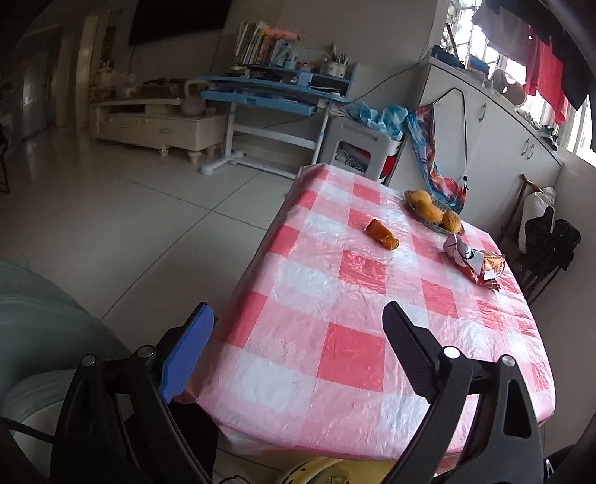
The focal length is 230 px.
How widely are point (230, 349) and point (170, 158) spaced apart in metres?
1.555

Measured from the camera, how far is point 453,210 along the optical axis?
3.559ft

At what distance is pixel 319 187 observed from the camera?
372mm

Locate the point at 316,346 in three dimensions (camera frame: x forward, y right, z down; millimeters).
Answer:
(163, 15, 80)

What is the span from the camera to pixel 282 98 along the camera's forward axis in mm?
867

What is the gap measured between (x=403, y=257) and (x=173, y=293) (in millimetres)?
630

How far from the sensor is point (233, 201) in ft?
3.527

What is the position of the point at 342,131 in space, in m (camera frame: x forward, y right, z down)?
(1.088, 0.240, -0.572)

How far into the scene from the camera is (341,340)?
17.2 centimetres

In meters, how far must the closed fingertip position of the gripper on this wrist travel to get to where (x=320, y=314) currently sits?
0.067

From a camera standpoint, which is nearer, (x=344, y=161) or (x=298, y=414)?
(x=298, y=414)

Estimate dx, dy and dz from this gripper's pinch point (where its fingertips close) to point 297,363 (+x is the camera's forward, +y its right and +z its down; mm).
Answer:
(18, 1, 52)

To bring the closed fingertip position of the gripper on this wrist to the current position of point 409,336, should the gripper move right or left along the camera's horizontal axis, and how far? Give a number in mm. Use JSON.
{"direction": "right", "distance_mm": 46}

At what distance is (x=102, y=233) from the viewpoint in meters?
0.703

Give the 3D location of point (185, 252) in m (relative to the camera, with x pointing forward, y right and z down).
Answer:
(0.757, -0.397, 0.039)

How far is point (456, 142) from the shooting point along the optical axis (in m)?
0.925

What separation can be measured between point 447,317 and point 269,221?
0.871m

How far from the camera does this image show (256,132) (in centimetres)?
128.7

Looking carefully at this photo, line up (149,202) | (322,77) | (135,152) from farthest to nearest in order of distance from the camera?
(135,152) → (322,77) → (149,202)

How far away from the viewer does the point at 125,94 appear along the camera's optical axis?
117.3 centimetres

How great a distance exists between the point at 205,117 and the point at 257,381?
1413 mm

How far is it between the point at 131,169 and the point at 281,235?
1.422 metres

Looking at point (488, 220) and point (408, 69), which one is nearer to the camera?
point (408, 69)

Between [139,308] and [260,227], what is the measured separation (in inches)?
23.08

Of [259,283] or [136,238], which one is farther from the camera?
[136,238]

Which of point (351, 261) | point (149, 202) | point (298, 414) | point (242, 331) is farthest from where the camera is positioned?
point (149, 202)

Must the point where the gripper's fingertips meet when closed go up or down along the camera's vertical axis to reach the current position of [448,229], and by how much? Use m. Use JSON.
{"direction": "up", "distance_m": 0.058}
